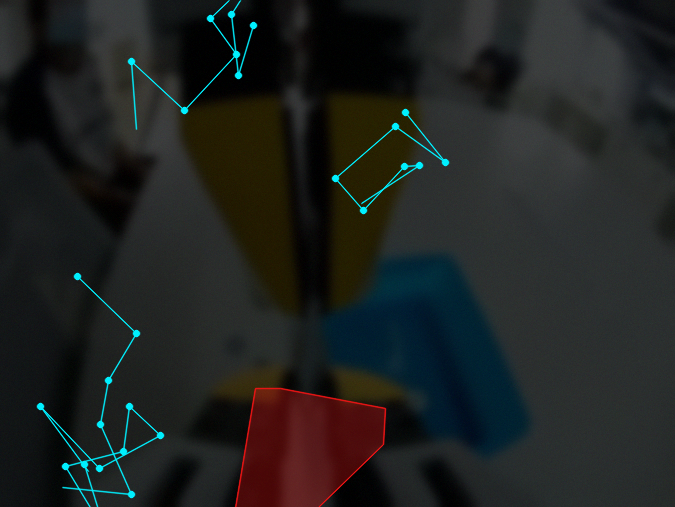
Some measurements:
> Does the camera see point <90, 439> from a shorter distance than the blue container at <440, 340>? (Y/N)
Y
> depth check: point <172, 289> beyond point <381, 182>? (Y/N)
Y
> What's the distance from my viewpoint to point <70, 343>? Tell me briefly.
Approximately 0.197 m.
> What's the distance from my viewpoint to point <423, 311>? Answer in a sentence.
Its depth is about 0.273 m.
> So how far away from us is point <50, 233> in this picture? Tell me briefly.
0.199 m.
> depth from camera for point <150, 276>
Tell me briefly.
Roughly 0.260 m.
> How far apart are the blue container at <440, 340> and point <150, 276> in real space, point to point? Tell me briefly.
Straight line: 0.278 m.
